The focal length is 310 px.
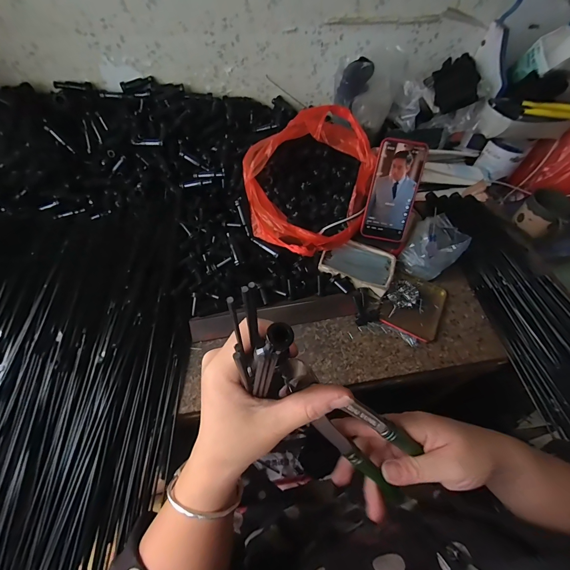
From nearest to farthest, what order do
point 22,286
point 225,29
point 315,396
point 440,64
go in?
point 315,396, point 22,286, point 225,29, point 440,64

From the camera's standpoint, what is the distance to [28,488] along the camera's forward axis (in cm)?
35.3

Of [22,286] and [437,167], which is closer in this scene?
[22,286]

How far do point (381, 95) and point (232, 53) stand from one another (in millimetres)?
327

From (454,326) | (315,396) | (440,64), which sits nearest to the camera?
(315,396)

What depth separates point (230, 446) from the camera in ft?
0.65

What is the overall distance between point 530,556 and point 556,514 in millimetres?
53

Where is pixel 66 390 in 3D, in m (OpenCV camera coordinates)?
(-0.285, 0.137, 0.406)

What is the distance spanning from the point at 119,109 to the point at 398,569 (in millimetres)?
832

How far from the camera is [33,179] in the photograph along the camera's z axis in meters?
0.58

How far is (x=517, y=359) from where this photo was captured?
50.8 centimetres

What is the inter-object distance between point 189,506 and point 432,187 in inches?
31.09

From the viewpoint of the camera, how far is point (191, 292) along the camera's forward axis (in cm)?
51.2

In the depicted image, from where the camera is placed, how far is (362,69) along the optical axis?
60.0 cm

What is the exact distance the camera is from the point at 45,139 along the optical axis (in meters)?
0.60

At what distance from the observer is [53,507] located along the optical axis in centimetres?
35.0

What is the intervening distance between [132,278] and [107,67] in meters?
0.47

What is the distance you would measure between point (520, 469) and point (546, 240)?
0.67 meters

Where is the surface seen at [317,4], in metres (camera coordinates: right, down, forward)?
(0.064, -0.553, 0.612)

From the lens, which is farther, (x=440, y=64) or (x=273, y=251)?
(x=440, y=64)

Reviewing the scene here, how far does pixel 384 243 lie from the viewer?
57.5cm

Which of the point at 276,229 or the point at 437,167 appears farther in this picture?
the point at 437,167

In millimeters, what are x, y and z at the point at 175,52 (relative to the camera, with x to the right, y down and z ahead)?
(-226, -478, 638)
